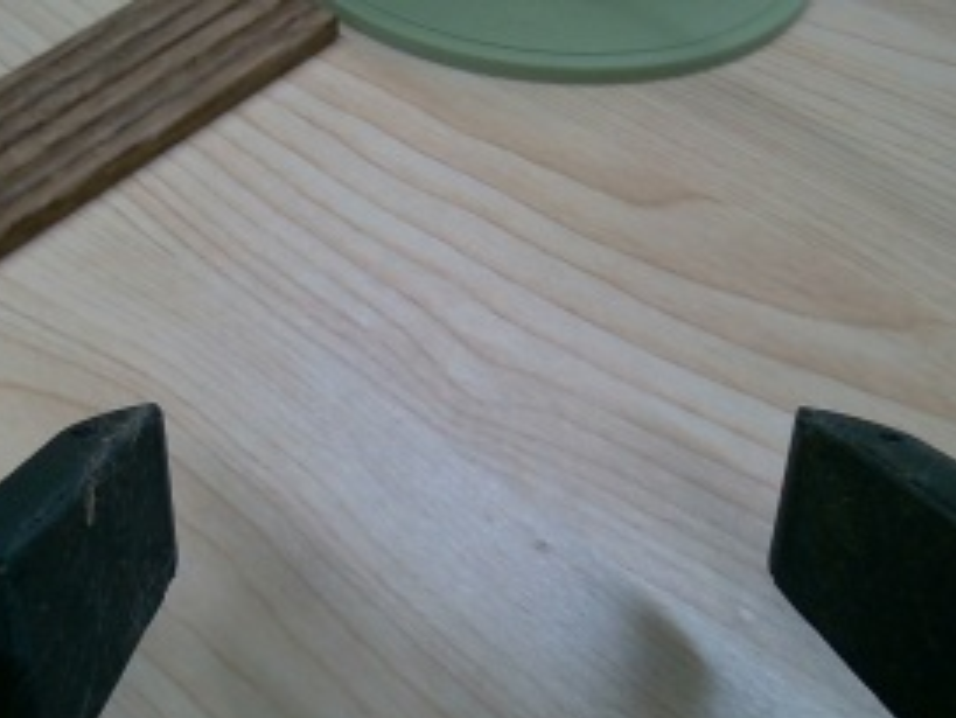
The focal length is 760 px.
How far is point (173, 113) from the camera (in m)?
0.16
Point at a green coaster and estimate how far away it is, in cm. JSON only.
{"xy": [530, 40], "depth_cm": 18.3}
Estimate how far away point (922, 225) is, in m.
0.16
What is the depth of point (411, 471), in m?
0.13
